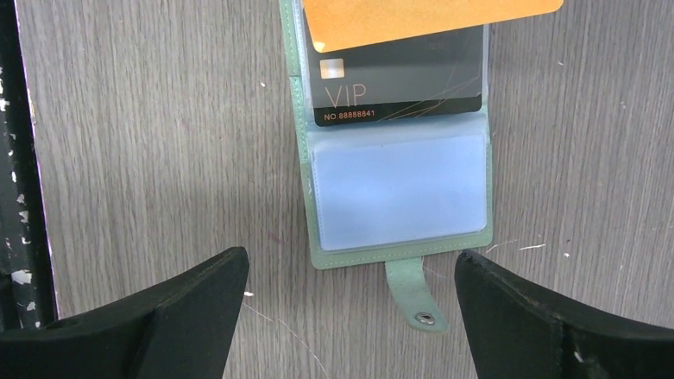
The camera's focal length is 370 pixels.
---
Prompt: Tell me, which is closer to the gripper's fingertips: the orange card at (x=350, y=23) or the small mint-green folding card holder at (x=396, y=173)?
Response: the small mint-green folding card holder

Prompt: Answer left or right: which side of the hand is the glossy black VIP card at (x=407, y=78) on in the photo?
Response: right

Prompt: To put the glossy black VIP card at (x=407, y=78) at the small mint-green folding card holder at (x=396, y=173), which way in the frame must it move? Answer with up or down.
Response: down

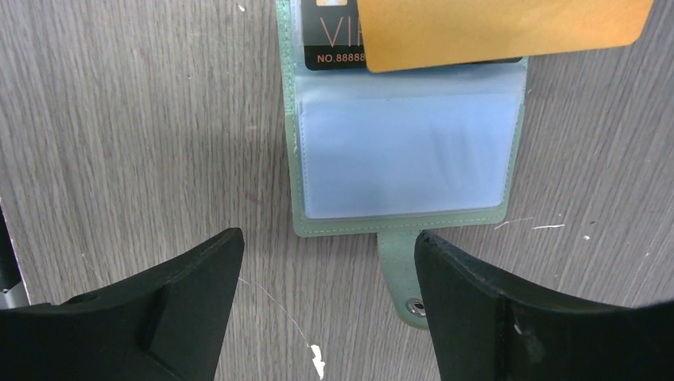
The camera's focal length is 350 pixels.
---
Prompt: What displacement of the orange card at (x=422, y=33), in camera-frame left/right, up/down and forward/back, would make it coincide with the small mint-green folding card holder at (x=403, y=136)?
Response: 0.0 inches to the left, 1.2 inches down and 1.2 inches forward

